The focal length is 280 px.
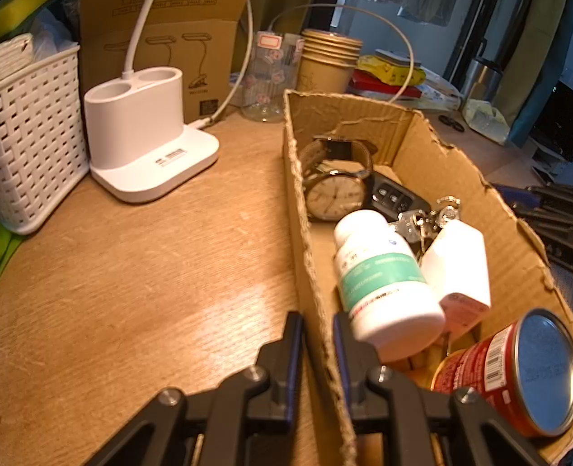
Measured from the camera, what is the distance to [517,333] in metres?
0.07

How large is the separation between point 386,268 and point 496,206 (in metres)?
0.10

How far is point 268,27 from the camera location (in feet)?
1.13

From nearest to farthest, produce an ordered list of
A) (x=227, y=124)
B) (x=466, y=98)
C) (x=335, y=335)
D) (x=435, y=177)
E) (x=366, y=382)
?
(x=366, y=382)
(x=335, y=335)
(x=435, y=177)
(x=227, y=124)
(x=466, y=98)

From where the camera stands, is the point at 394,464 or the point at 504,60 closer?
the point at 394,464

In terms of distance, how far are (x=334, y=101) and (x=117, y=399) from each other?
9.98 inches

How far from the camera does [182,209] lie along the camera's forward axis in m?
0.19

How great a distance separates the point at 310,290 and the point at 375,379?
38 millimetres

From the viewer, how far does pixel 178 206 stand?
7.42 inches

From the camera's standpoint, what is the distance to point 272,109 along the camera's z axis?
0.29 m

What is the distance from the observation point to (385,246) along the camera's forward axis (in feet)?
0.41

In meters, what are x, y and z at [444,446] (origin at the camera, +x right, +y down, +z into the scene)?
(0.040, 0.056, 0.047)

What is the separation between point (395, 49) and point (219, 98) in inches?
96.40

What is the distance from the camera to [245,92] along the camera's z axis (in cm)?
28.6

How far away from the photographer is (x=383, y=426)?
2.32 inches

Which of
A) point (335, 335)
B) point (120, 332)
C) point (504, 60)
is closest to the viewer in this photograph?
point (335, 335)

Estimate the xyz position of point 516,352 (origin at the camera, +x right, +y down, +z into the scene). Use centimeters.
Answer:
(8.0, 4.1, 6.5)

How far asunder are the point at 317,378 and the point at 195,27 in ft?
0.96

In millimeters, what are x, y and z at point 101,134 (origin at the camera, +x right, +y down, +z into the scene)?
(-142, -77, 169)

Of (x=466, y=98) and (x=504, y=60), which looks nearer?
(x=466, y=98)

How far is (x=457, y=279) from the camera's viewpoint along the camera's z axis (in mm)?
111

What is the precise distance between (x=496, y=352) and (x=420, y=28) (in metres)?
2.23

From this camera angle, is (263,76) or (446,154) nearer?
(446,154)
